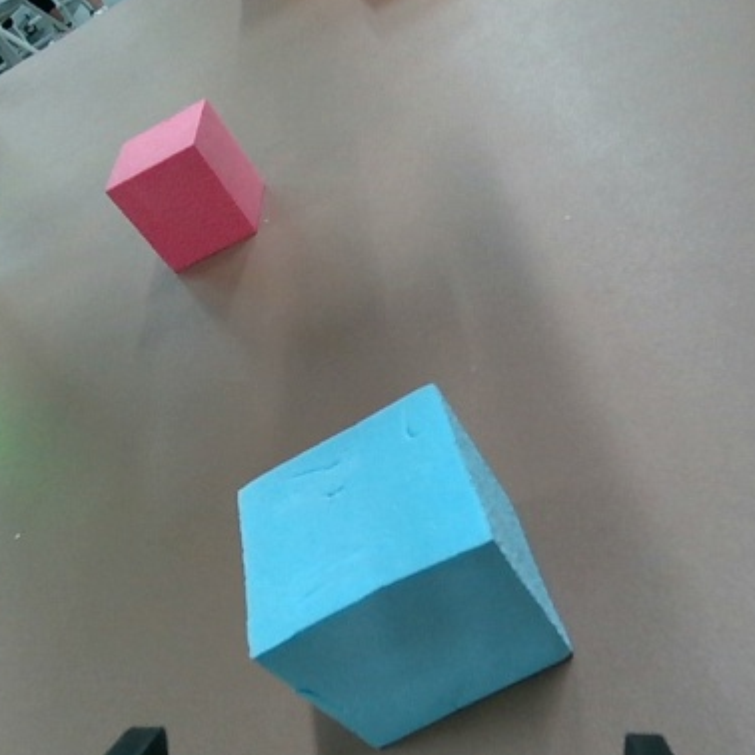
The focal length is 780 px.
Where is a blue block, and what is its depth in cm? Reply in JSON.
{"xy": [398, 604], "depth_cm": 17.6}
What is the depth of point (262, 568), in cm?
19.1
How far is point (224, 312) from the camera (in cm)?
40.5
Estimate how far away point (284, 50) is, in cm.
63.3
